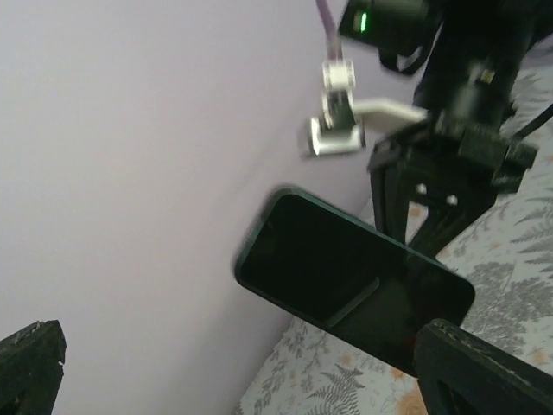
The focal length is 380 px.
Along the gripper's axis, how far is the case at (347, 277) ahead of the jaws? Measure in meters. Answer: 0.131m
What left-right shift would put the TCP in line with the case at (347, 277)? Measure in meters. Answer: 0.072m to the right
